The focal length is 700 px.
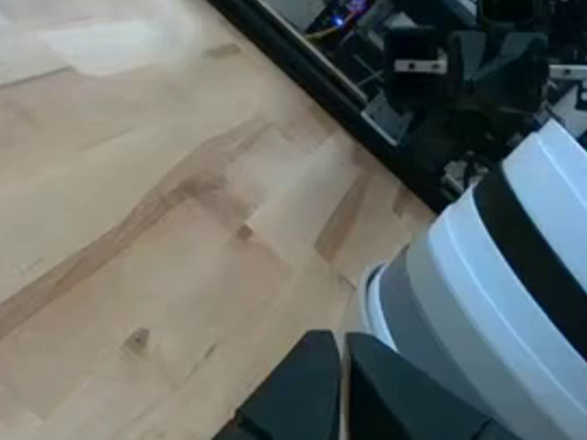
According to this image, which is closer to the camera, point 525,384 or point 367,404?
point 367,404

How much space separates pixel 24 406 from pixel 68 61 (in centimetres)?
23.5

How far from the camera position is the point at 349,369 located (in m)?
0.093

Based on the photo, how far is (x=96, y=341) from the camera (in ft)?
0.907

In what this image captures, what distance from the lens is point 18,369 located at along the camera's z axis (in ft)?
0.796

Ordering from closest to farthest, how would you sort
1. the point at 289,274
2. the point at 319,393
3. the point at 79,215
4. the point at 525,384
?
the point at 319,393, the point at 525,384, the point at 79,215, the point at 289,274

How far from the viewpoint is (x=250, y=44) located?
721mm

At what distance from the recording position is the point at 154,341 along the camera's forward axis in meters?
0.298

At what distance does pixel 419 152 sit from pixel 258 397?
687mm

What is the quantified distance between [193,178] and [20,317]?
0.171m

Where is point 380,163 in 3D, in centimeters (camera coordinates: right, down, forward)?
(8.7, -5.6, 71.5)

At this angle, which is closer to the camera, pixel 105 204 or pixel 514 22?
pixel 105 204

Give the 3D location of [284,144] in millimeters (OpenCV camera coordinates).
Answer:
(-7, -59, 556)

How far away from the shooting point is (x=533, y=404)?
26.2 centimetres

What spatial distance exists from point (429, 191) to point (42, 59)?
1.495 feet

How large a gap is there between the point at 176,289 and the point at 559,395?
0.568 feet

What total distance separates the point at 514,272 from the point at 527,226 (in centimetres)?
1.8

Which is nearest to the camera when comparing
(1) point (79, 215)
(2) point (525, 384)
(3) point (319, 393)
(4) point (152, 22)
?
(3) point (319, 393)

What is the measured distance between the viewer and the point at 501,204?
11.51 inches

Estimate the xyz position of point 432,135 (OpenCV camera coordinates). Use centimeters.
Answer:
(14.3, -8.7, 73.6)

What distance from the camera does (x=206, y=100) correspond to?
1.659ft

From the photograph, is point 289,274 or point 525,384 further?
point 289,274

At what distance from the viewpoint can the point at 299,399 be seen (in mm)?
79
